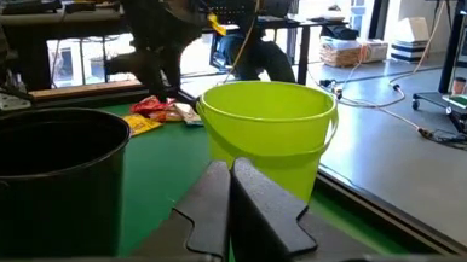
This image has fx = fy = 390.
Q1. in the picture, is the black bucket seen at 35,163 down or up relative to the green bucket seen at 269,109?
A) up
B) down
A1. B

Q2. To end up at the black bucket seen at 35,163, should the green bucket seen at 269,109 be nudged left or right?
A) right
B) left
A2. B

